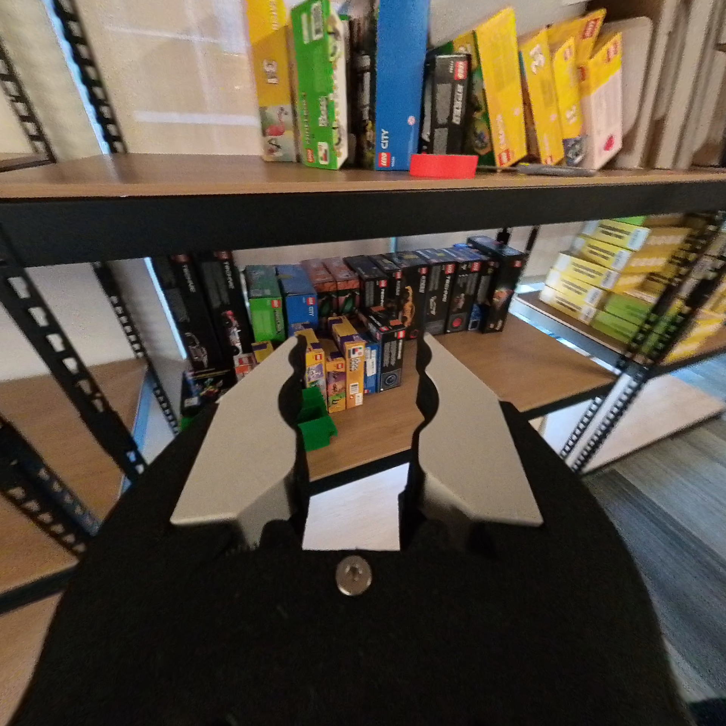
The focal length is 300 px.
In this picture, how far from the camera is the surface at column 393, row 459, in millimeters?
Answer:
691 mm
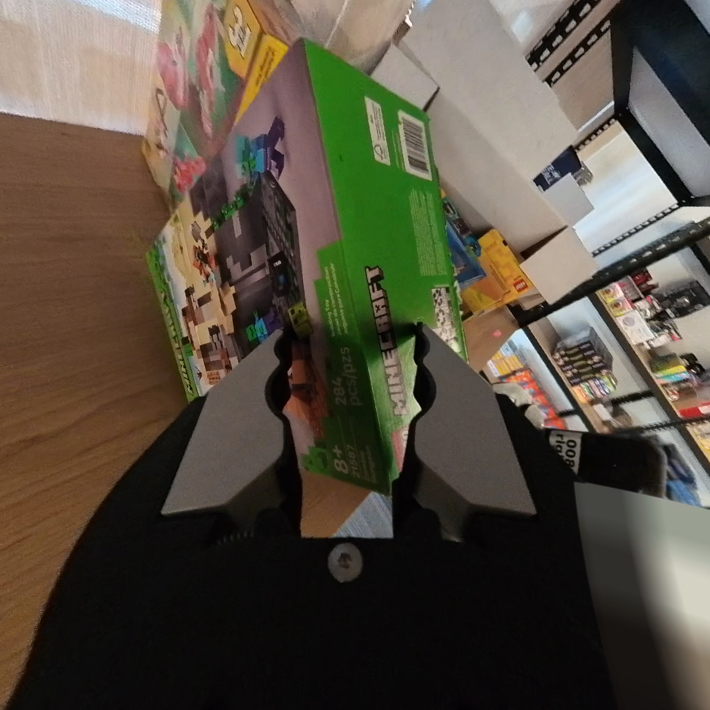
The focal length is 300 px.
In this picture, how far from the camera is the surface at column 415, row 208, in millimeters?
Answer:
157 mm
